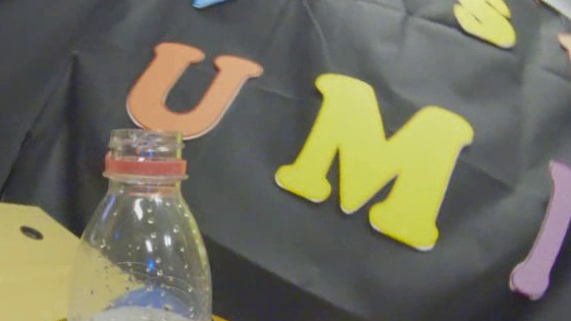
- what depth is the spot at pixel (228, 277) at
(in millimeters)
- 587 millimetres
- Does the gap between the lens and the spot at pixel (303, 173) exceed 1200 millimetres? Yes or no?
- No
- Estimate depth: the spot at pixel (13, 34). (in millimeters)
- 650 millimetres
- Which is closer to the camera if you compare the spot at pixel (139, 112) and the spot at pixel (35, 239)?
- The spot at pixel (35, 239)
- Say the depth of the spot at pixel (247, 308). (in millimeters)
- 570 millimetres
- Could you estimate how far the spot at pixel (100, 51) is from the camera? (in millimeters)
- 862 millimetres
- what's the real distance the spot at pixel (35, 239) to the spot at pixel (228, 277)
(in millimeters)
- 407 millimetres
